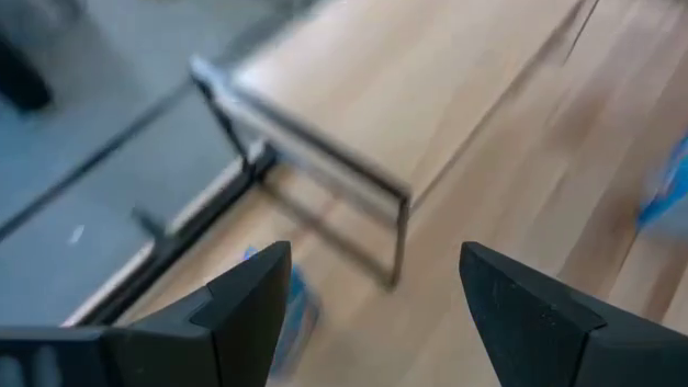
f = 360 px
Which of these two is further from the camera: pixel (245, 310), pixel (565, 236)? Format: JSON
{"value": "pixel (565, 236)"}
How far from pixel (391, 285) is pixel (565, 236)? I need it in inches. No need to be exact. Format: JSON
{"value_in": 7}
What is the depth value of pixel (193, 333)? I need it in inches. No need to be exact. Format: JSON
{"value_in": 2}
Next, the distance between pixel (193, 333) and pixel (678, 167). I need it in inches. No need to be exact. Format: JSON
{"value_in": 17}
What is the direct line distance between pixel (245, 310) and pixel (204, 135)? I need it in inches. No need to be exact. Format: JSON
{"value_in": 63}
